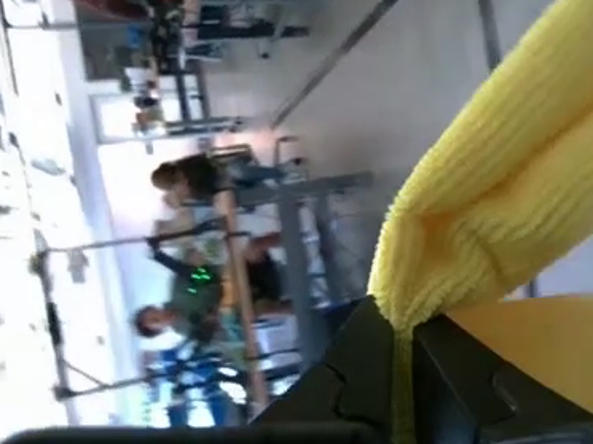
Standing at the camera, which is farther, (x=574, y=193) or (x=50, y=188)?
(x=50, y=188)

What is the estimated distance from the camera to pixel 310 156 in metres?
3.658

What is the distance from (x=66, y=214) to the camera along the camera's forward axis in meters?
3.838

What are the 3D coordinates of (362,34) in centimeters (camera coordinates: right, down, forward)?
(36.1, -101.1, 276.9)

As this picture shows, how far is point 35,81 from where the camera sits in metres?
3.913

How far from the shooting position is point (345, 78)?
3.044 metres

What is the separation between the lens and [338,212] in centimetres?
328.0

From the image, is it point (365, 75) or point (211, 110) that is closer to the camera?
point (365, 75)

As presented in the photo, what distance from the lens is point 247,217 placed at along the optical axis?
3.263 m

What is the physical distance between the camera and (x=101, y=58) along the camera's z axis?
3951 millimetres

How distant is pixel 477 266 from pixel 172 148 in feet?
13.323

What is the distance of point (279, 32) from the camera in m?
3.564

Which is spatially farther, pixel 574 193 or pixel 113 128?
pixel 113 128

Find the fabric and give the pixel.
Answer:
(590, 116)

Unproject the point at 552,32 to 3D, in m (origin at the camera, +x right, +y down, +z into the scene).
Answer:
(0.040, -0.030, 0.076)

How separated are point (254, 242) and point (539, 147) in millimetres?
3026

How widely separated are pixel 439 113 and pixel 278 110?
6.819 feet

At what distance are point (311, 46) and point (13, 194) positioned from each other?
88.97 inches
